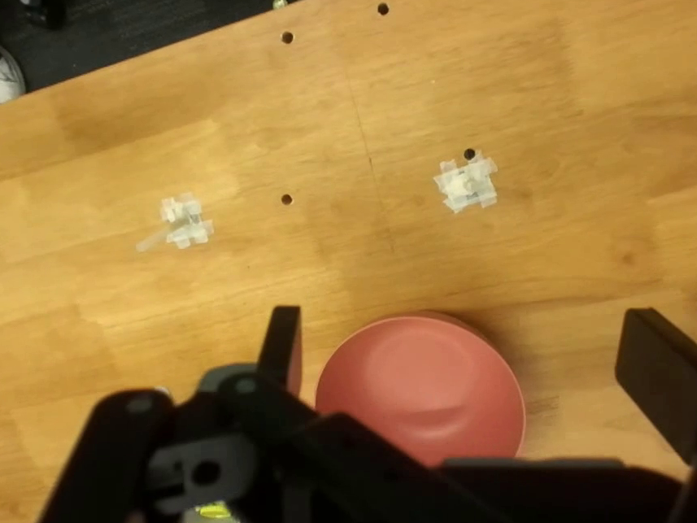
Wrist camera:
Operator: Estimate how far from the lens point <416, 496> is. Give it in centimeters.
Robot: Approximately 8 centimeters.
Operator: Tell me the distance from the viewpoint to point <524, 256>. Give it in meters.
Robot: Somewhere near 0.49 meters.
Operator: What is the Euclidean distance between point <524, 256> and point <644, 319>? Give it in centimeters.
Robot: Close to 35 centimeters.
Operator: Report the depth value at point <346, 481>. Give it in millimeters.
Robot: 84 millimeters.
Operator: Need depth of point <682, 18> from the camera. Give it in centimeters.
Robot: Roughly 42 centimeters.
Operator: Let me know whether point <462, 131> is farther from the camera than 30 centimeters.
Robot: Yes
